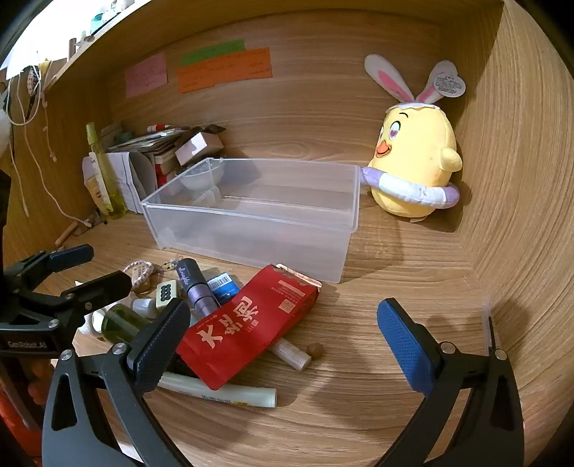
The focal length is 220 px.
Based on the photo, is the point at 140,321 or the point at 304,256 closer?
the point at 140,321

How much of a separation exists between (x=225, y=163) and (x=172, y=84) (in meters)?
0.259

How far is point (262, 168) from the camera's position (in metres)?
0.334

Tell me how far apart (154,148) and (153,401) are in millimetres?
398

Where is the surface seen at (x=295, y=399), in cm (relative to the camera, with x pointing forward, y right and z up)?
(13.4, 1.0, -12.1)

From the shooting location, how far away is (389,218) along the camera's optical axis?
31.4 cm

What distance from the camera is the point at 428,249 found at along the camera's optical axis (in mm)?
251

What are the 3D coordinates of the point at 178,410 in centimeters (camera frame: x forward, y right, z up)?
(12.2, -8.4, -13.7)

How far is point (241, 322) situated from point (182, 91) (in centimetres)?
47.1

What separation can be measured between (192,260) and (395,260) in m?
0.236

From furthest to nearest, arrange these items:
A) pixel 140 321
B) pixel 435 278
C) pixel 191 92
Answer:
pixel 191 92
pixel 435 278
pixel 140 321

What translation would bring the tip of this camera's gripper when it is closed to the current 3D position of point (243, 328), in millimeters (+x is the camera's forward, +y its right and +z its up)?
(33, -32, -34)

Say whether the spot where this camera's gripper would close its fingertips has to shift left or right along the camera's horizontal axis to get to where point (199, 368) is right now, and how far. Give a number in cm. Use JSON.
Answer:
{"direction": "left", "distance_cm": 5.8}

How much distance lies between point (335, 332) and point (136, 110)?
2.048ft

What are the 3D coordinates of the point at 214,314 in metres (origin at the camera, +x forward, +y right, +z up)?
(0.167, -0.055, -0.062)

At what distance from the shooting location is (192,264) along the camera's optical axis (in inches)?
8.89

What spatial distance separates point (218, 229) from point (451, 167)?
0.267 metres

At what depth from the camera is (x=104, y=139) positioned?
0.353 meters

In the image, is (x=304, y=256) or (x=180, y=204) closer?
(x=304, y=256)

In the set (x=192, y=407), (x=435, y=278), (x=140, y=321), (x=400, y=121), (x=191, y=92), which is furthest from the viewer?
(x=191, y=92)

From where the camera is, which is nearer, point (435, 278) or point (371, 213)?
point (435, 278)

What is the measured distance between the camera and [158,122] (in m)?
0.417

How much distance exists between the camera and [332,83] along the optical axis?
31.6 cm

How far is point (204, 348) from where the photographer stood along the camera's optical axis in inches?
5.46

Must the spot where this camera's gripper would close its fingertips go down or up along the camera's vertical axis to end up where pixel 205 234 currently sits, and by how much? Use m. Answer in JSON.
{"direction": "up", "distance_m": 0.041}

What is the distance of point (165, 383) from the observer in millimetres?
131

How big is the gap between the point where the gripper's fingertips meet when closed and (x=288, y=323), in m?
0.051
